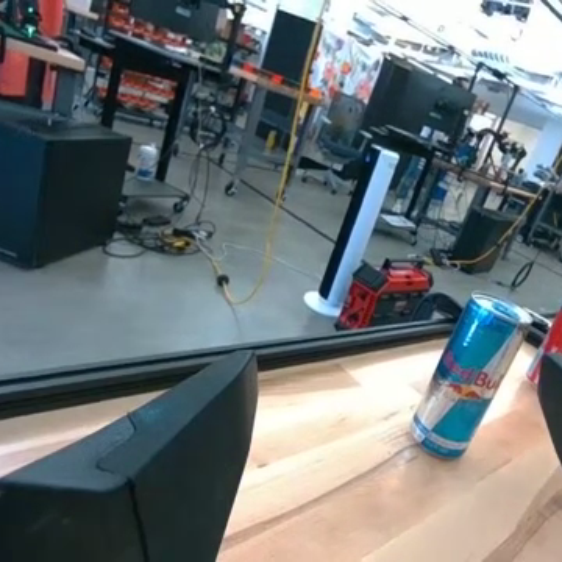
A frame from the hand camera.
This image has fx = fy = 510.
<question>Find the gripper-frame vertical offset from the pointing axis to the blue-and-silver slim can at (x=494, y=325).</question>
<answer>Down by 0.101 m.</answer>
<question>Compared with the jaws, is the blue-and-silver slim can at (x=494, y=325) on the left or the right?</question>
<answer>Right.</answer>
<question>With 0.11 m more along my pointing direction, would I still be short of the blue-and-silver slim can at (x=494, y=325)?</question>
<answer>Yes.</answer>
